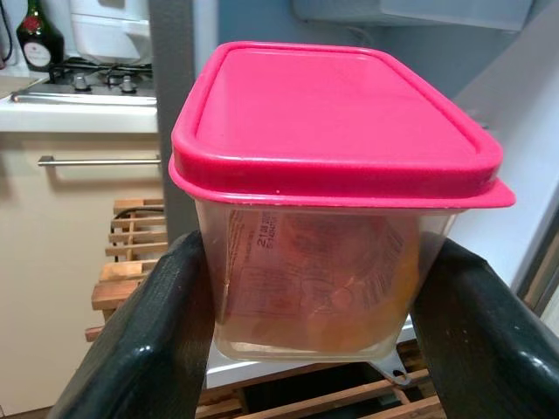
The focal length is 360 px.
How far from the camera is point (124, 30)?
796 mm

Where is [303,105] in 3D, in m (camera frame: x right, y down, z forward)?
(0.005, -0.026, 0.087)

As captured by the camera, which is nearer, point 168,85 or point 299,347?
point 299,347

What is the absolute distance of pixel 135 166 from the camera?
0.644m

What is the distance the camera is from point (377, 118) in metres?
0.081

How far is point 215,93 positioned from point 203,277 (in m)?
0.046

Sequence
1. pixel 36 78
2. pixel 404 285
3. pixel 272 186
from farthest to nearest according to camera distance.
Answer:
pixel 36 78
pixel 404 285
pixel 272 186

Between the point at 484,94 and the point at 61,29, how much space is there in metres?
1.016

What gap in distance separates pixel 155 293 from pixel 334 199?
3.7cm

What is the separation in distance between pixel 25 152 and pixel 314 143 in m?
0.671

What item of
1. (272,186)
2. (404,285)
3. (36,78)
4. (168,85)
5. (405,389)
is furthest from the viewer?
(36,78)

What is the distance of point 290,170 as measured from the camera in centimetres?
5.9

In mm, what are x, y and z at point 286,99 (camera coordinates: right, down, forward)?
(1, -28, 90)

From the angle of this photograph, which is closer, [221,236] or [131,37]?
[221,236]

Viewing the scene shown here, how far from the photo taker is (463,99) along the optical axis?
448 millimetres

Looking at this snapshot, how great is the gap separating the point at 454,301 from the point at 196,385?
5.8cm

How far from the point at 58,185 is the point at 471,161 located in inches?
27.53

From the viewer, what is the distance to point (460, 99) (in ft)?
1.482

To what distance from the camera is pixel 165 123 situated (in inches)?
8.27

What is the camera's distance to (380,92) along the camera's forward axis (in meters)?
0.097

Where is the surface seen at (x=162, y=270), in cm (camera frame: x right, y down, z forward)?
(-2.4, 1.2, 7.3)

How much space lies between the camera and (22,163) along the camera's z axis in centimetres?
58.6
